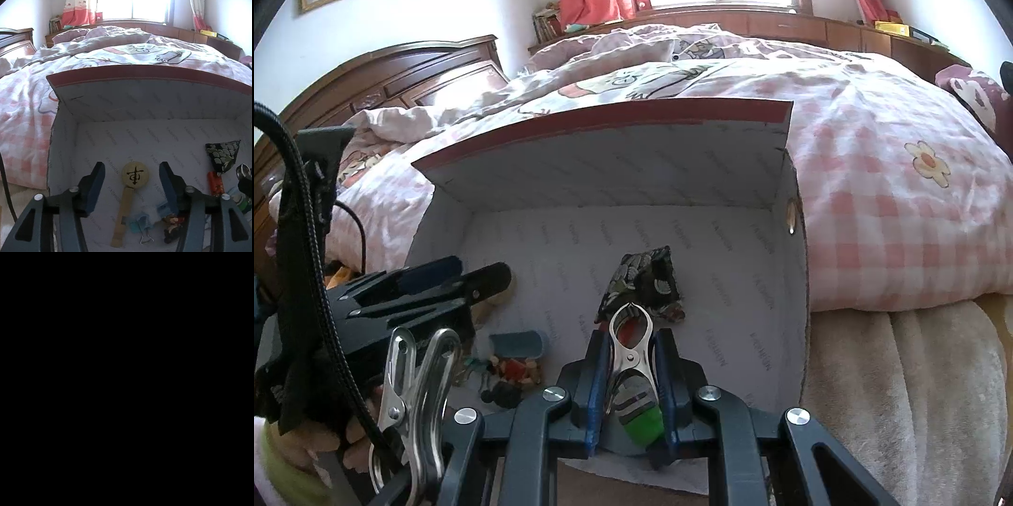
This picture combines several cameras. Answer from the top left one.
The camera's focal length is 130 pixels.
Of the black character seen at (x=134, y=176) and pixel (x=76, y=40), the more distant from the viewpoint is pixel (x=76, y=40).
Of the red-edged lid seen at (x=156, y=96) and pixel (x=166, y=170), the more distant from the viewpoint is the red-edged lid seen at (x=156, y=96).
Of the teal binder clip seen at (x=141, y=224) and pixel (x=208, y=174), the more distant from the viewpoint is pixel (x=208, y=174).
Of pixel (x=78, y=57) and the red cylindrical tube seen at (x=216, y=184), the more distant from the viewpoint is pixel (x=78, y=57).
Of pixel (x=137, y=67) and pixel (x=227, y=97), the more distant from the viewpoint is pixel (x=227, y=97).
